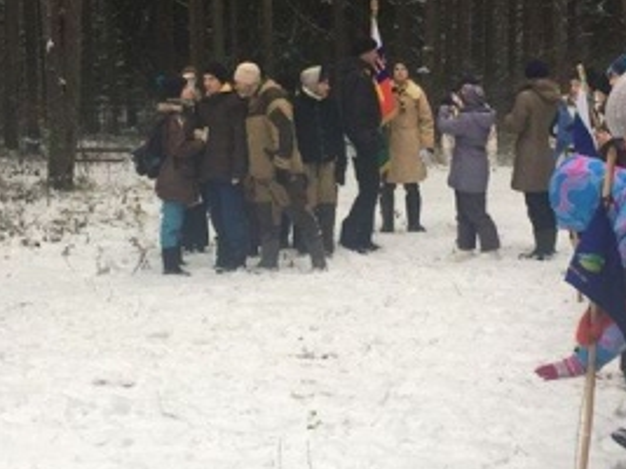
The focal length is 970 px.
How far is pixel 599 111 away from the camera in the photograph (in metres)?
8.46

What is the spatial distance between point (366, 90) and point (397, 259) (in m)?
2.04

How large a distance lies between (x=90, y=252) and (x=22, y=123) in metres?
27.4

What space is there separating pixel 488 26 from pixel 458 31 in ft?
5.58

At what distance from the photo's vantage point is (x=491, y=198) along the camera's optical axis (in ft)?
54.8

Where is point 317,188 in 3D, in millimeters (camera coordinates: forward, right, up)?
(11562, 50, 549)

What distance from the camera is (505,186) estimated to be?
1815cm

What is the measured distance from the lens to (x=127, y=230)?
523 inches

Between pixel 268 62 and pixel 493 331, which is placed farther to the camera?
pixel 268 62

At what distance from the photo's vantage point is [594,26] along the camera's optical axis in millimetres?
32133

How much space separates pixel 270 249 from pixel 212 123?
5.17 ft

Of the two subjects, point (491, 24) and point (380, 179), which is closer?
point (380, 179)

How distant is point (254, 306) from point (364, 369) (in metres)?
2.11

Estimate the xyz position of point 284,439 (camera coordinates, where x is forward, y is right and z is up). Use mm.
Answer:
(6028, -178, -1236)

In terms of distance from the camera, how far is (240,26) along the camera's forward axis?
2675cm

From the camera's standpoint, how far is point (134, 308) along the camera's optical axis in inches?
363

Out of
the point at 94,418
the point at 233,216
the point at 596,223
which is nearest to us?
the point at 596,223

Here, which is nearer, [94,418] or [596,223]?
[596,223]

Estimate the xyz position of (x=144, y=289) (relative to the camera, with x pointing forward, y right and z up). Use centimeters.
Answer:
(1003, -175, -57)

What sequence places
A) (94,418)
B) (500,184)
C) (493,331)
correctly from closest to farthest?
1. (94,418)
2. (493,331)
3. (500,184)

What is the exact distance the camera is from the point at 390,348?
799 centimetres

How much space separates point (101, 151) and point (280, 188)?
13623 mm

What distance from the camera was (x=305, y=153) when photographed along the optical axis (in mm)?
11241
